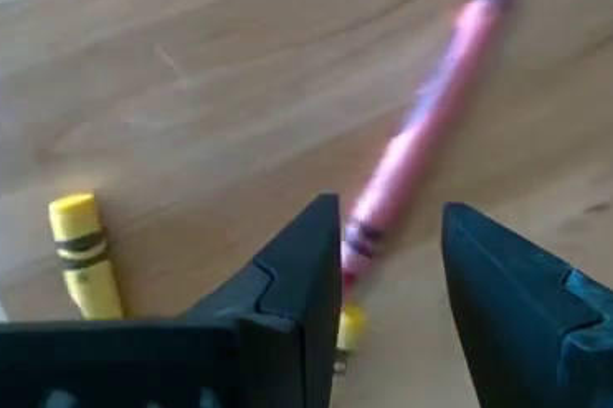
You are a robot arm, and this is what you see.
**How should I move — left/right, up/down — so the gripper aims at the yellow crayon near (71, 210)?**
6.9 cm to the left and 0.2 cm up

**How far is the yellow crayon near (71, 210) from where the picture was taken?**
11.0 cm

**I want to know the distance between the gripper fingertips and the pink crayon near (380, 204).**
1.7 cm

